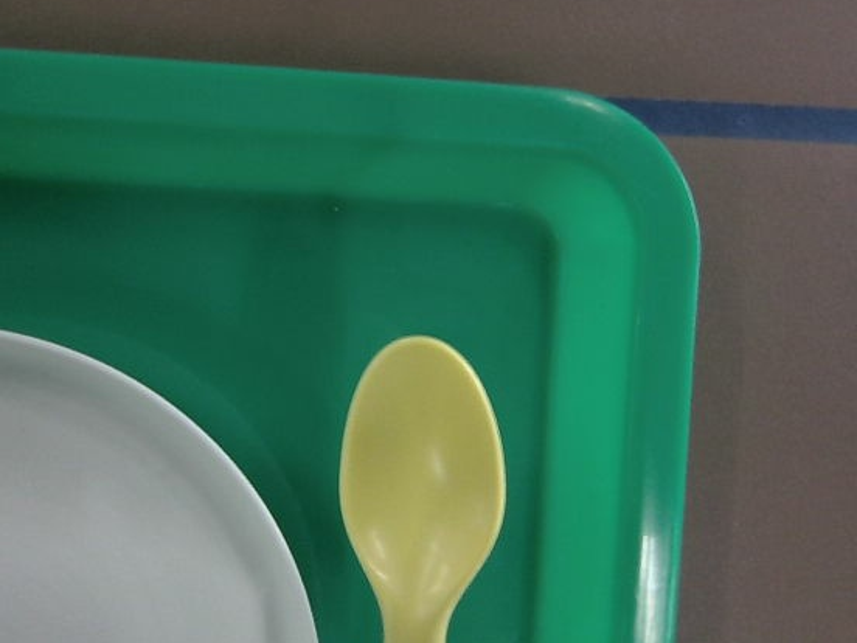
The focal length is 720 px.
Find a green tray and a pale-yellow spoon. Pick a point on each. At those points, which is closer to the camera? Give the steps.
Green tray: pixel (609, 328), depth ≈ 18.3 cm
Pale-yellow spoon: pixel (423, 468), depth ≈ 15.3 cm
Comparison: 15.3 < 18.3
Closer: pale-yellow spoon
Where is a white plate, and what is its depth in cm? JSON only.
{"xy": [83, 530], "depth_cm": 18.9}
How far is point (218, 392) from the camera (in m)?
0.195
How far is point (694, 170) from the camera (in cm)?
20.3
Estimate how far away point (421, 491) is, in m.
0.151
